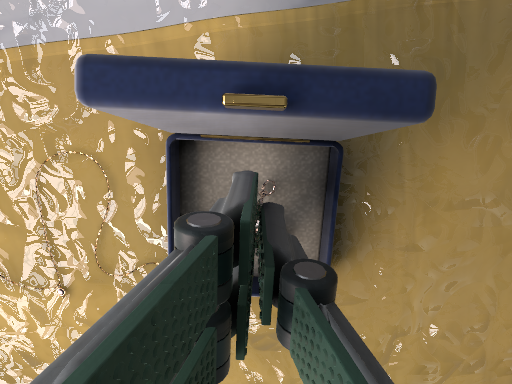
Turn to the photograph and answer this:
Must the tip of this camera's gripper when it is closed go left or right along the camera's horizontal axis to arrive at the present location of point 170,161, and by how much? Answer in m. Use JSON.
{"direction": "left", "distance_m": 0.046}

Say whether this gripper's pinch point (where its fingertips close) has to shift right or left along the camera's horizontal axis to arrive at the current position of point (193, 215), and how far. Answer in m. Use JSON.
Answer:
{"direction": "left", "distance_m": 0.022}

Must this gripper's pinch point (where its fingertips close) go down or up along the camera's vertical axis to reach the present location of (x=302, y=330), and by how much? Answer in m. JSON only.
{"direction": "down", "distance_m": 0.018}

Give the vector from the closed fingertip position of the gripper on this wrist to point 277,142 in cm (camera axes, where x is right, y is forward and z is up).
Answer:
(1.1, 1.1, 5.0)

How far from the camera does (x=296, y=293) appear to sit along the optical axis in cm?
11.2

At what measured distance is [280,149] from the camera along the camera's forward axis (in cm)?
20.4

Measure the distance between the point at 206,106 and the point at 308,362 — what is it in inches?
3.11

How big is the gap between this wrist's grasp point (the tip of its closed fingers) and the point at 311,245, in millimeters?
58

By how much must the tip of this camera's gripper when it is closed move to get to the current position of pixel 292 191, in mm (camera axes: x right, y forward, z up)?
(22, 36, 25)

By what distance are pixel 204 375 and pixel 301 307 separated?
0.038 meters

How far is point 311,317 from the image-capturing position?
0.329 ft

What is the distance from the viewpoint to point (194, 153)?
0.205 m

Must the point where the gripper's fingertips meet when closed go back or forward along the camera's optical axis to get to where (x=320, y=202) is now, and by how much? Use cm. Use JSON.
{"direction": "forward", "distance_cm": 3.8}

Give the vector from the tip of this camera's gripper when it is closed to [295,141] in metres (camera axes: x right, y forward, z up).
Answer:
(0.020, 0.010, 0.051)

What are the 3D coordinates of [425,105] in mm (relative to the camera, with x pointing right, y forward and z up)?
(43, 89, 22)

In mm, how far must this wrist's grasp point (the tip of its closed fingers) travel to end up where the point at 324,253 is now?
55

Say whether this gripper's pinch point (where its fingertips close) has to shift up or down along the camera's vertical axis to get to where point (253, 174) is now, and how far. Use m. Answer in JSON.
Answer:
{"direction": "up", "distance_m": 0.033}

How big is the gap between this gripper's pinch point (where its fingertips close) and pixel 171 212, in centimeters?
5.4

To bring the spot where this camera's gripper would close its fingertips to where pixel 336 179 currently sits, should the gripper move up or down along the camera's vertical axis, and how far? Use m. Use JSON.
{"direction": "up", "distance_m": 0.031}

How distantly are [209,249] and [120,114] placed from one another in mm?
49
